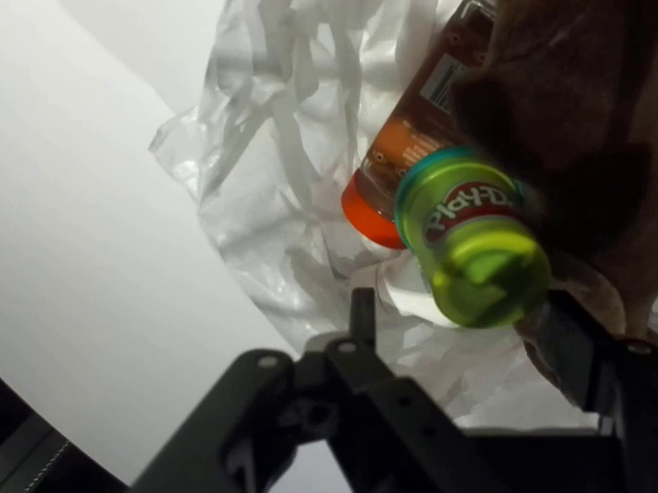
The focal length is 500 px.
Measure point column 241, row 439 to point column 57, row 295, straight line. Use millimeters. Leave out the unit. 386
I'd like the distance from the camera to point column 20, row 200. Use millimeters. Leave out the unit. 374
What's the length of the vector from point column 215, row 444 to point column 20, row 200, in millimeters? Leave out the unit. 351
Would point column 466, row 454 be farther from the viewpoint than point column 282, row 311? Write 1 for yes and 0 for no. 0
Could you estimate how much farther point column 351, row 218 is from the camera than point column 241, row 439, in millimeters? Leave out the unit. 127
